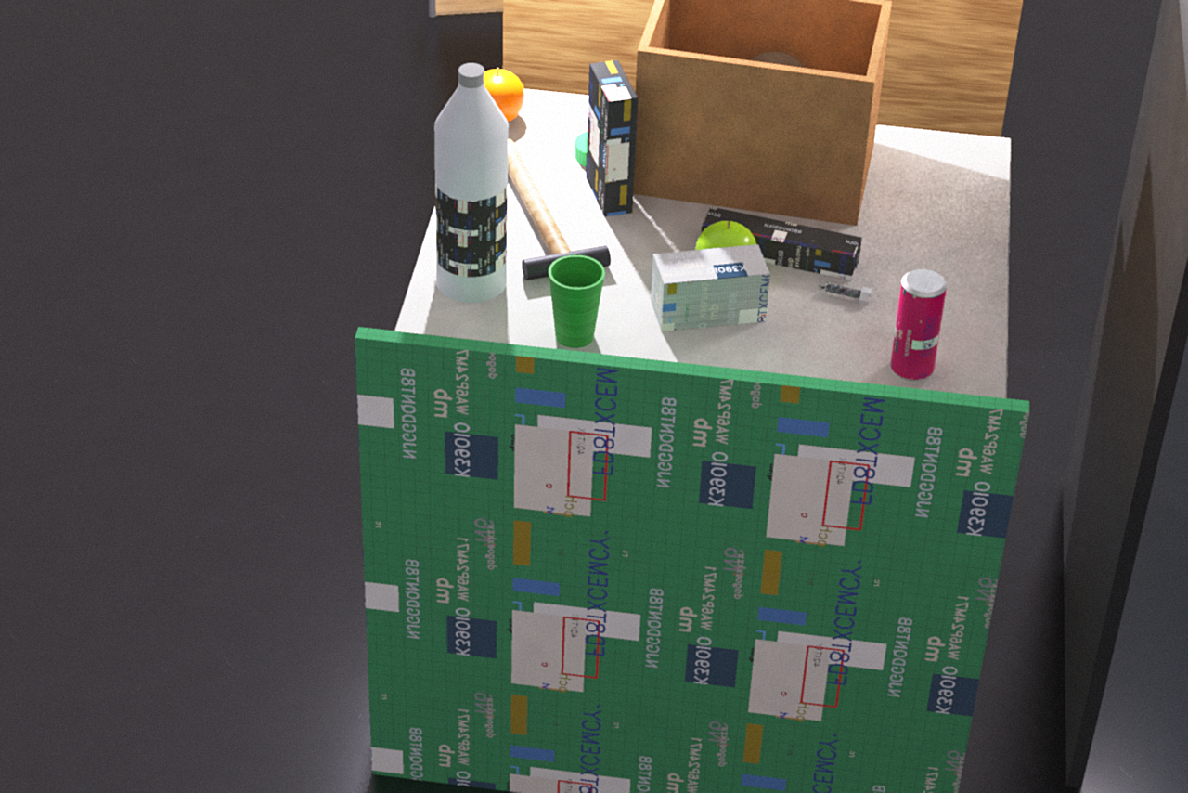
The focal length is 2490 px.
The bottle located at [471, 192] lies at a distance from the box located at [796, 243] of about 0.43 meters.
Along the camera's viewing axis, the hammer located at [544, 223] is 3.18 meters out.
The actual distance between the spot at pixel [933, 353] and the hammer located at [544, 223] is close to 0.54 meters.
